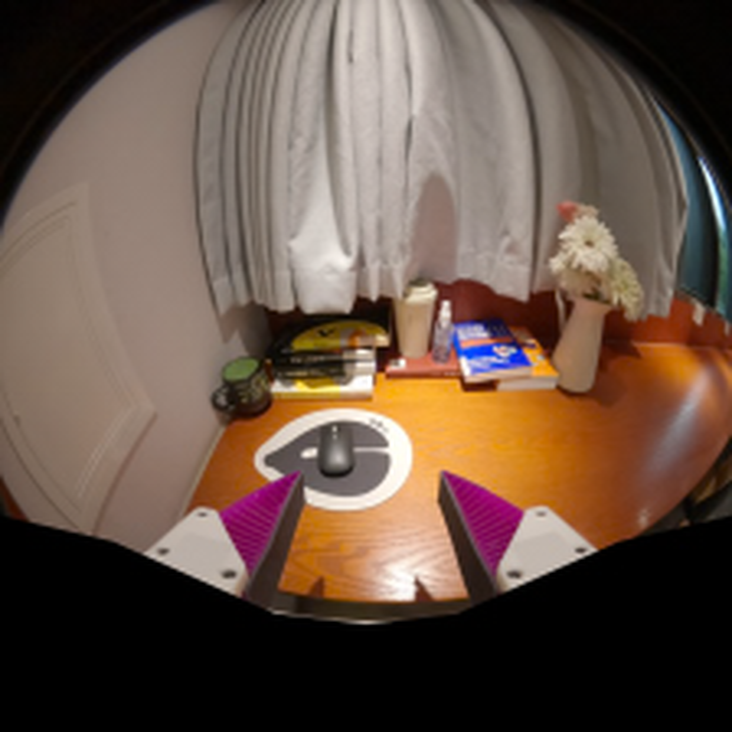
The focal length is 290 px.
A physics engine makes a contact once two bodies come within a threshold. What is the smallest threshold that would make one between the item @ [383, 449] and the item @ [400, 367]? About 11 centimeters
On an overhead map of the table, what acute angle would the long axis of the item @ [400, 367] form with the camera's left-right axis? About 5°
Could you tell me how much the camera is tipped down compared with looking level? About 35°
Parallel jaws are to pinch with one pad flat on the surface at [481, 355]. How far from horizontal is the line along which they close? About 83°
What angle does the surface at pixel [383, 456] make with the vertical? About 89°
